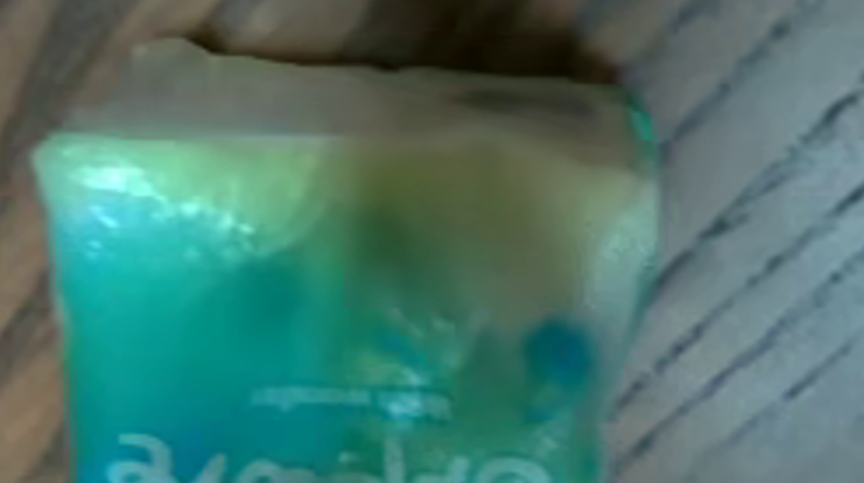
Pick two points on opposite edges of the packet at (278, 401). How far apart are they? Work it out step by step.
Real size ≈ 4.7 cm
Edge pixels: (69, 390), (600, 418)
Size in pixels = √((600 − 69)² + (418 − 390)²) = 532 px
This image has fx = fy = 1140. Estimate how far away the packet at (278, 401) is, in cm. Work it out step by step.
Depth = focal length × real size ÷ size in pixels = 1140 × 4.7 ÷ 532 = 10.1 cm
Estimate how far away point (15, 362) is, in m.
0.13
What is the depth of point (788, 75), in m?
0.12
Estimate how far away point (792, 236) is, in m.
0.12
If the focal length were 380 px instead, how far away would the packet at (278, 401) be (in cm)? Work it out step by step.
Depth = focal length × real size ÷ size in pixels = 380 × 4.7 ÷ 532 = 3.4 cm
